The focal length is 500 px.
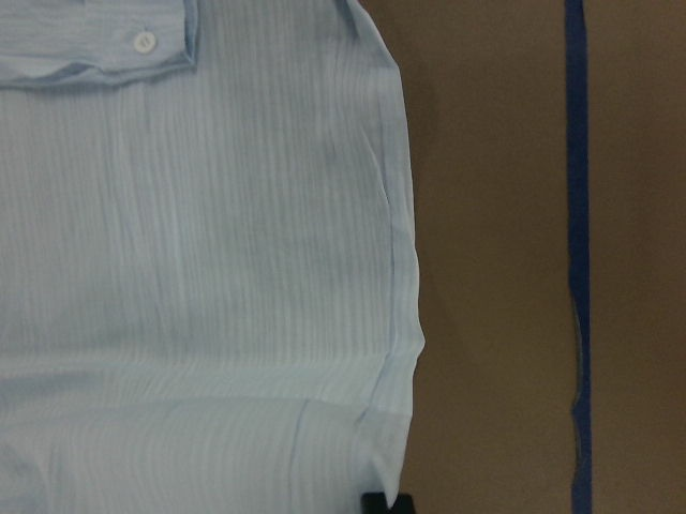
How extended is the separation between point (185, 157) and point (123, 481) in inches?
6.48

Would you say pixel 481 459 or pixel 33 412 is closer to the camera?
pixel 481 459

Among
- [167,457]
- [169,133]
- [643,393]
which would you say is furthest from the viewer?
[169,133]

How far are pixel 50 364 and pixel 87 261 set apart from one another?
0.069 metres

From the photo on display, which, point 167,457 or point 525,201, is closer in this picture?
point 167,457

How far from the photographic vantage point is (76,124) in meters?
0.285

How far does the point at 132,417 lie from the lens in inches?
10.09

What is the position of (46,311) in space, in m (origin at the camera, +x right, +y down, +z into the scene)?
(-0.181, 0.034, 0.301)

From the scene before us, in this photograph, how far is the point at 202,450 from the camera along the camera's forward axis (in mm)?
211

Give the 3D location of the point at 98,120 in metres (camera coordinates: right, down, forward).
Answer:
(-0.140, -0.077, 0.282)

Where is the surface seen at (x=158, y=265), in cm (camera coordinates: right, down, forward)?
(-10.7, 0.5, 28.4)

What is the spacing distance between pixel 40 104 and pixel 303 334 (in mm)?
204

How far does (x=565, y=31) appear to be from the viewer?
0.235 m

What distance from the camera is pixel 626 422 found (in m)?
0.246

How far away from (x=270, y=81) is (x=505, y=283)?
16.0cm

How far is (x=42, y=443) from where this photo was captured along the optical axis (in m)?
0.261

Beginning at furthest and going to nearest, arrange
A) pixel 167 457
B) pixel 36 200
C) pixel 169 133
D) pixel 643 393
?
pixel 36 200, pixel 169 133, pixel 643 393, pixel 167 457

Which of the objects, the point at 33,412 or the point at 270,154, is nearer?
the point at 270,154

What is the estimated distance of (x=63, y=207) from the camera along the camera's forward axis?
29.2cm

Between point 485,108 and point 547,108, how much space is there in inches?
1.15

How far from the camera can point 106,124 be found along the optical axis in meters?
0.282

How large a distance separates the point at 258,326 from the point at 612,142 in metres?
0.203

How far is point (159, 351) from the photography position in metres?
0.288
